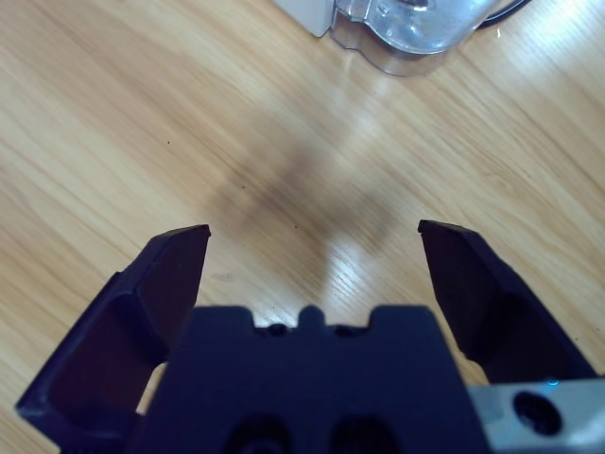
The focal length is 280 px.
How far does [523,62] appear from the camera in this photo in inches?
6.81

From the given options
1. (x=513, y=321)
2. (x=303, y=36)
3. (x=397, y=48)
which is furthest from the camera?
(x=303, y=36)

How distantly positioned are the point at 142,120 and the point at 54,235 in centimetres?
9.4

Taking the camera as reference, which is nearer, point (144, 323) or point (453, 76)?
point (144, 323)

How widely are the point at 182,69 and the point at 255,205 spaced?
0.308 ft

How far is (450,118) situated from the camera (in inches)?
6.93

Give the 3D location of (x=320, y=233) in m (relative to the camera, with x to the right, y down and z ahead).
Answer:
(0.007, -0.005, 0.182)

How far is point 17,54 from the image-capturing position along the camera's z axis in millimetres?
169

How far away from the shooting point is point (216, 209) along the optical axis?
0.179 meters

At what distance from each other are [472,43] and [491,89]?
30 mm

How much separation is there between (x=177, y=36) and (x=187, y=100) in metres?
0.039

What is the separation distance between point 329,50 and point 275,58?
0.109ft

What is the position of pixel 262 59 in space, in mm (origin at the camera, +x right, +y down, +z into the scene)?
(-29, -111, 172)

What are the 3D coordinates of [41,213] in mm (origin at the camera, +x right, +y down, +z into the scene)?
(-174, -18, 178)

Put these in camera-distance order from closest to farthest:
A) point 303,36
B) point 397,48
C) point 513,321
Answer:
point 513,321, point 397,48, point 303,36

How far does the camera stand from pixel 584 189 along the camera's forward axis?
18.1cm

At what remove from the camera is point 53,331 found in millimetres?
185

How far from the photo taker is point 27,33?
0.550 feet

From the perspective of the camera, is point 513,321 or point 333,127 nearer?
point 513,321

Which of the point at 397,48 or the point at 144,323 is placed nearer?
the point at 144,323

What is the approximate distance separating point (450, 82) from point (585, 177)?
0.360 feet

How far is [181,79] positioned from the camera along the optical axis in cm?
17.2

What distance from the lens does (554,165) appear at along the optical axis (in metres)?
0.179
